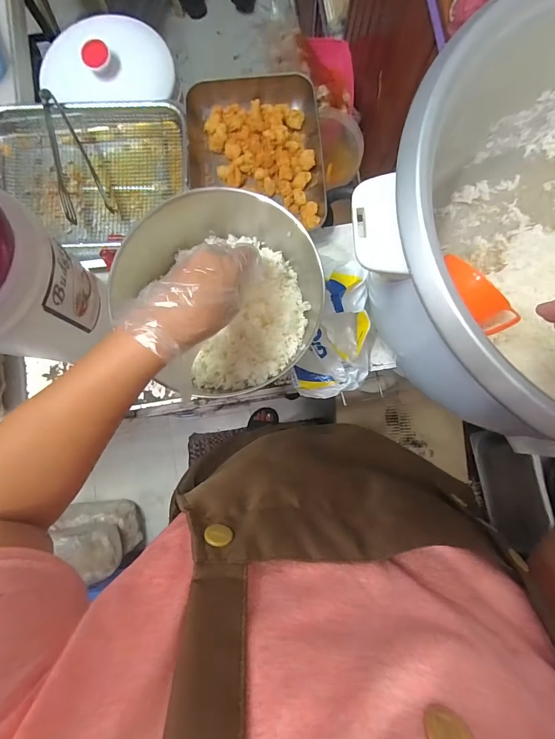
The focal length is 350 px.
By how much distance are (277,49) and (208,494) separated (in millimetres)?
876

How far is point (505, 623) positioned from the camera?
0.643 ft

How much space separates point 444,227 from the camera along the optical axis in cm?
44.8

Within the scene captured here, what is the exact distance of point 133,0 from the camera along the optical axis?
130.5 cm

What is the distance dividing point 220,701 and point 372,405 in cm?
84.3

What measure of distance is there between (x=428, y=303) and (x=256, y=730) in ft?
0.872

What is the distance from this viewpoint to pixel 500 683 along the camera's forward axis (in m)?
0.155

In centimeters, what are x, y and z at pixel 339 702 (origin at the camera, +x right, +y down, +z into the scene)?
(2.3, 12.3, 13.1)

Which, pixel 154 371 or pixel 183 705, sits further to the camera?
pixel 154 371

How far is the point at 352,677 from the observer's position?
0.140m

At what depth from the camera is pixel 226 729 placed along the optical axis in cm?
12.3

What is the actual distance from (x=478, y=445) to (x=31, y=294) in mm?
974

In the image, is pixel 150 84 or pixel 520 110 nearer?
pixel 520 110

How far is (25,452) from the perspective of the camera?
24.6 cm

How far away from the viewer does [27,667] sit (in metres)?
0.140

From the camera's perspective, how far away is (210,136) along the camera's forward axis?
1.804 feet

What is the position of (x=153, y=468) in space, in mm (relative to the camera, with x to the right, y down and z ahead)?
(-461, 366, 1311)

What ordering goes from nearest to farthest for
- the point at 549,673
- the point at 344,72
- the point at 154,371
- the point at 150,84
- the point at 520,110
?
the point at 549,673
the point at 154,371
the point at 520,110
the point at 150,84
the point at 344,72

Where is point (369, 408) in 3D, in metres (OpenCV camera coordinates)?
(0.242, 0.102, 0.928)

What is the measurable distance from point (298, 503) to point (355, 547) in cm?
4.3

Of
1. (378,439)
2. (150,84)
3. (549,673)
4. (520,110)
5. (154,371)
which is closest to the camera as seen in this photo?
(549,673)

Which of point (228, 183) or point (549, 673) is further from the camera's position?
point (228, 183)

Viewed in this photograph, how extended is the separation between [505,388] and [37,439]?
0.341 meters
